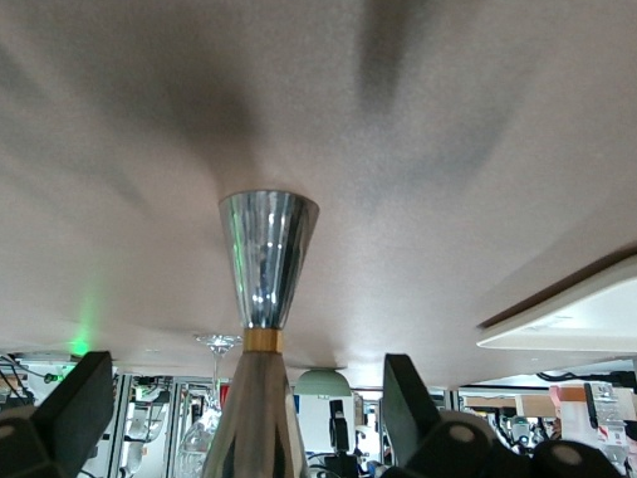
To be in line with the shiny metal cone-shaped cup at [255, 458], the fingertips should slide 0.003m to the right.
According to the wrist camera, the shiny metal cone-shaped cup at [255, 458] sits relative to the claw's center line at 0.017m down.
